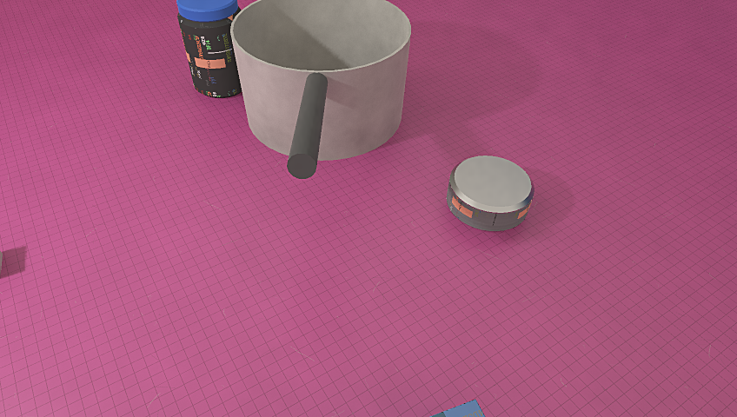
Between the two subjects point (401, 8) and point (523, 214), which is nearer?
point (523, 214)

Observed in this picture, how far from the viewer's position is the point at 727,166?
61.5 cm

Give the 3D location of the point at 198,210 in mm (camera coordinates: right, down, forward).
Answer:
(-174, 2, 544)

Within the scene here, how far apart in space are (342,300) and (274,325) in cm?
6.3

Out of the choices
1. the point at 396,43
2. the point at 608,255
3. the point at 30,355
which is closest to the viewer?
the point at 30,355

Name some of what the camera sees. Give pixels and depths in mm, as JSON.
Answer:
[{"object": "jar", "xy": [210, 45], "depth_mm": 629}, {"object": "can", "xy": [489, 193], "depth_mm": 521}, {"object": "pot", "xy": [322, 46], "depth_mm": 712}]

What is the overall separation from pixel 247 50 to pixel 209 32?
47 millimetres

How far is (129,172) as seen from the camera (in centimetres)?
58.2

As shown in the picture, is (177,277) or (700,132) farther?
(700,132)

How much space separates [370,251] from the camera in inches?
20.10

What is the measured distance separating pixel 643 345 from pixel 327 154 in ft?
1.189

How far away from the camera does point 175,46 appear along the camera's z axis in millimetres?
779

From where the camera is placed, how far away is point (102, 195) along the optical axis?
0.555 meters

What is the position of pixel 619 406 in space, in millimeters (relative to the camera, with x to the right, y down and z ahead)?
(192, 152, 407)

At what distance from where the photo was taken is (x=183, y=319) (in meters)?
0.452

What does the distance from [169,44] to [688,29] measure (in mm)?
818

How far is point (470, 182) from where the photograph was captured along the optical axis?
20.92 inches

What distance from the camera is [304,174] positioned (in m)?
0.394
